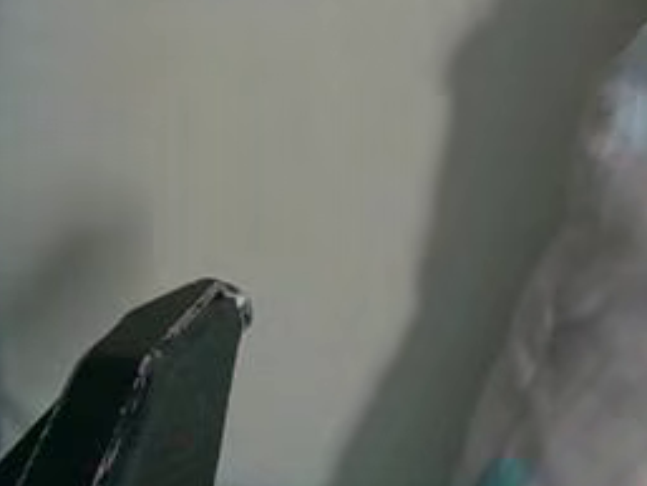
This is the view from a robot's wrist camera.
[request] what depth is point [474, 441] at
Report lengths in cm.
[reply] 27.9 centimetres or so.
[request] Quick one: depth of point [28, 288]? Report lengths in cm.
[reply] Roughly 29.5 centimetres.
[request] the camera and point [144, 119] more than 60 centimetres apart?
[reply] Nope.
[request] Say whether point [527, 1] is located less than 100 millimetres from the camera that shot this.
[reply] Nope.
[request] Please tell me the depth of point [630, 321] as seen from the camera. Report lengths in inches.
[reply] It's 10.1 inches away.
